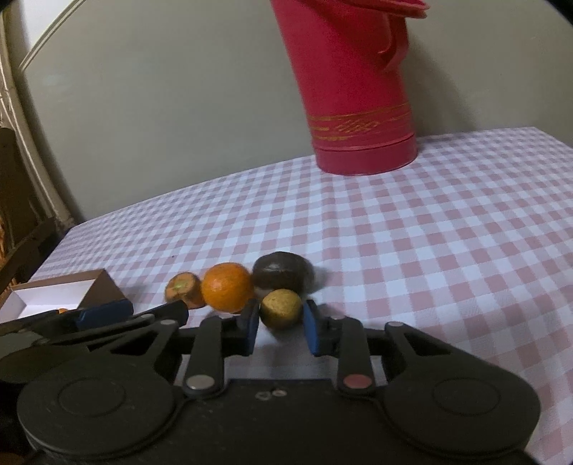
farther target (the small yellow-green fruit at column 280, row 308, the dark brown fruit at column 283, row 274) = dark brown fruit
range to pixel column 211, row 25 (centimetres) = 33
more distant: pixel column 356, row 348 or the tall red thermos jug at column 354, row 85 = tall red thermos jug at column 354, row 85
